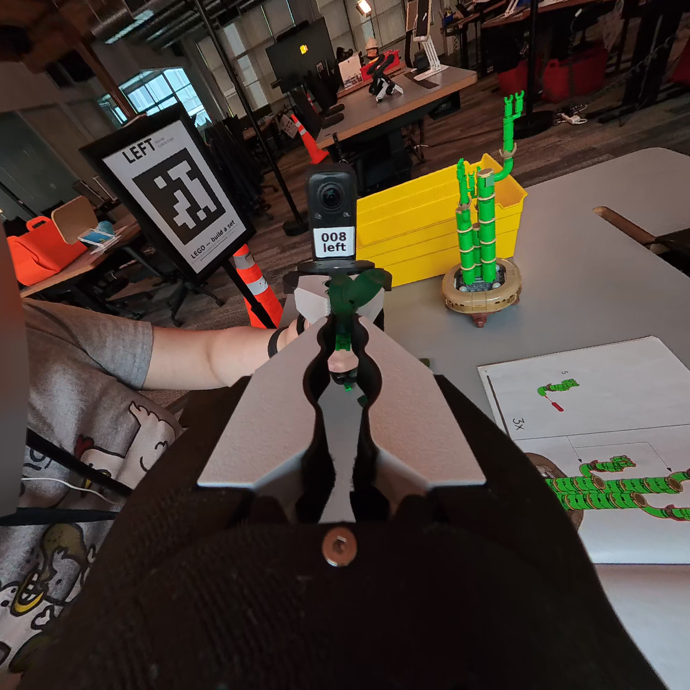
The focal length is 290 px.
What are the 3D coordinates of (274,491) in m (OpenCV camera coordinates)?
(-0.016, 0.033, 0.066)

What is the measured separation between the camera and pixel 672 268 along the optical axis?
35.9 cm

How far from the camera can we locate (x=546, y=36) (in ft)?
8.787

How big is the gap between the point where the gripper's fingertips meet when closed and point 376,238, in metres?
0.559

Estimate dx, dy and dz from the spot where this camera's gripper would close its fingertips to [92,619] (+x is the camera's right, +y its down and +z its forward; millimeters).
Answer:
(-38, 56, -108)

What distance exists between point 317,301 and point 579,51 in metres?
4.390

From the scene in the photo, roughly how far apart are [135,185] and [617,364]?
0.839 metres

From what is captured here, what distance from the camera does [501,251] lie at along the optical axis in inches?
18.42

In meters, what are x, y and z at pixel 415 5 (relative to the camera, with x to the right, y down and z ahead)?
(0.848, -4.092, 3.494)

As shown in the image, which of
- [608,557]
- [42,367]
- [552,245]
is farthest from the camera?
[552,245]

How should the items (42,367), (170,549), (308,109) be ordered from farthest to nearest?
(308,109)
(42,367)
(170,549)

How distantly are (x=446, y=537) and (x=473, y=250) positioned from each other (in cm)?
37.8

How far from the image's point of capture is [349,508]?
300 millimetres

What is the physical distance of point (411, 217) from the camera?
625 mm

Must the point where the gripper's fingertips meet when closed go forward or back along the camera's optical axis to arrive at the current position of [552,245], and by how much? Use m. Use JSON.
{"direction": "forward", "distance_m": 0.309}

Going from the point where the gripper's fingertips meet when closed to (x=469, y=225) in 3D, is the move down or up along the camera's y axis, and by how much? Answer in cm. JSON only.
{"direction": "up", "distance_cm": 12.3}

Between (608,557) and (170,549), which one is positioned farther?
(608,557)

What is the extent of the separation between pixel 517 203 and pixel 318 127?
1753 mm

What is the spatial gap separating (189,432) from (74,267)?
2.699 metres

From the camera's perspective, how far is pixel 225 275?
9.086 feet

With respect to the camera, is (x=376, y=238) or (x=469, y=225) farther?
(x=376, y=238)

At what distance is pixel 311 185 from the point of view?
248 mm

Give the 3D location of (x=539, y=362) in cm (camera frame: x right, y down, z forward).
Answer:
(22.5, 2.0, 33.5)

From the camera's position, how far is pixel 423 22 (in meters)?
1.447

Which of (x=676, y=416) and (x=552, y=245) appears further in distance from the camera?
(x=552, y=245)

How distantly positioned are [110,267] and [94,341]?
2.450 m

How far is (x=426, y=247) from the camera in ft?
1.530
